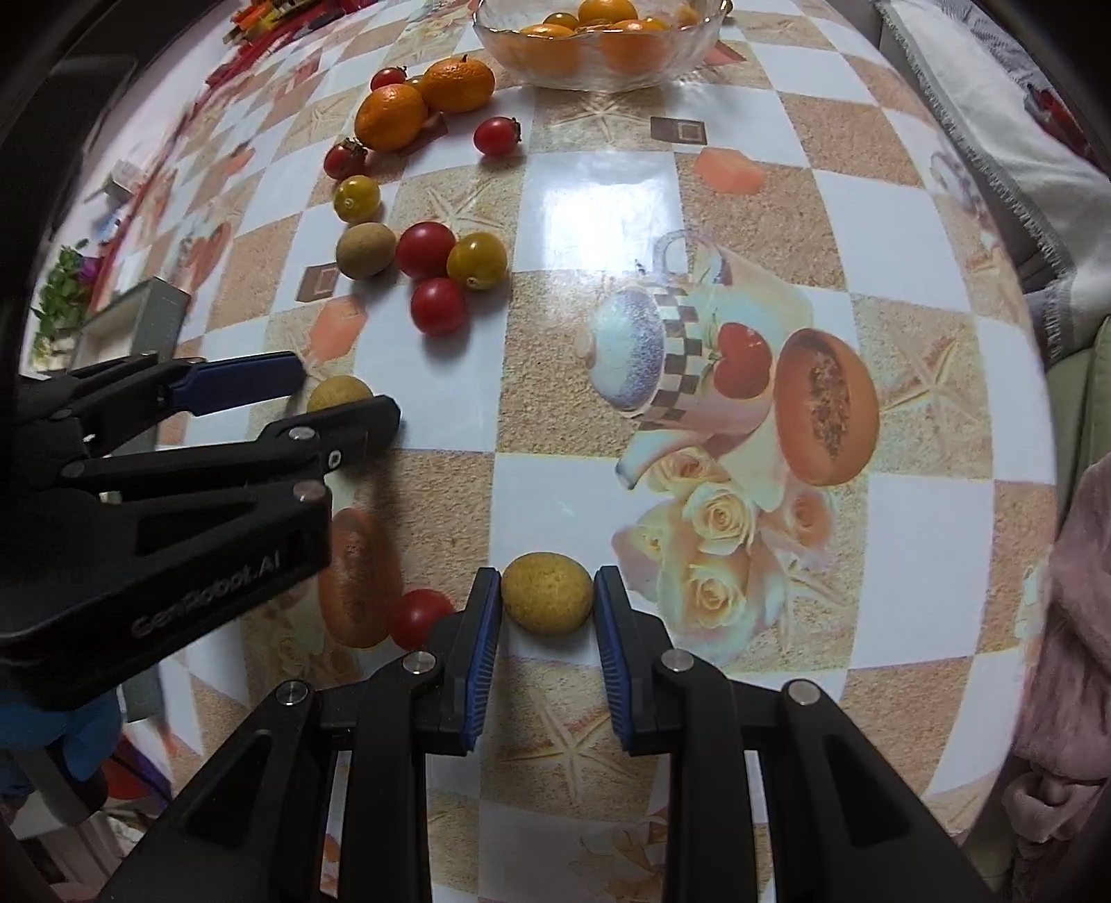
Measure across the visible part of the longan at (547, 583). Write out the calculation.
True span: about 2.4 cm
Opposite edges: (547, 552), (547, 636)
Span in pixels = 636 - 552 = 84 px
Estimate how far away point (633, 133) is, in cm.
14.1
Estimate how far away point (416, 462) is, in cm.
14.5
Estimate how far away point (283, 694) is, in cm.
6.0
